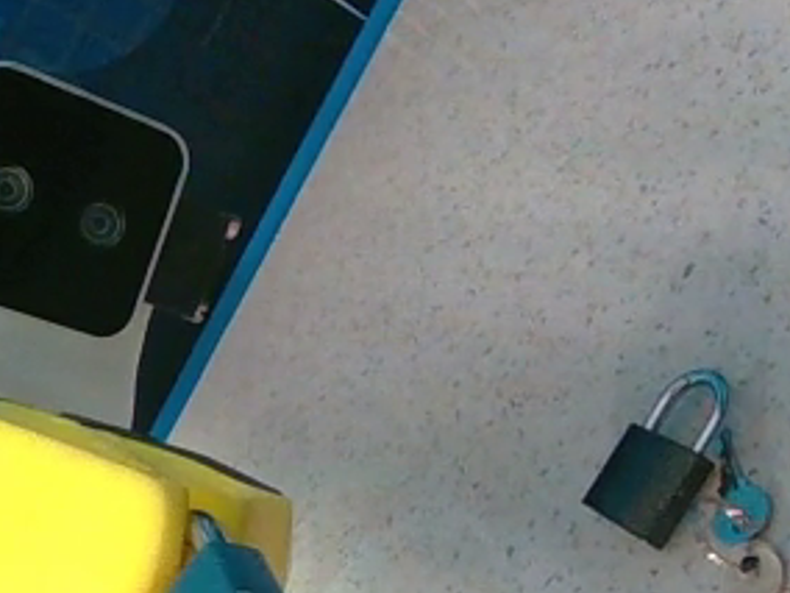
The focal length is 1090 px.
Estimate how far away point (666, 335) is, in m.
0.337
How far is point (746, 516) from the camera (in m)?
0.276
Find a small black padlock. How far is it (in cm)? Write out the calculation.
Location: (652, 477)
Endpoints: (620, 528), (719, 373)
Apparent size = sqrt((719 - 620)^2 + (528 - 373)^2) = 184 px
Physical size ≈ 5.2 cm
Depth = focal length * physical size / apparent size = 1090 * 5.2 / 184 = 30.8 cm
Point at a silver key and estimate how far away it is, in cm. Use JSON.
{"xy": [755, 572], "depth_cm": 26.8}
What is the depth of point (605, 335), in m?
0.364
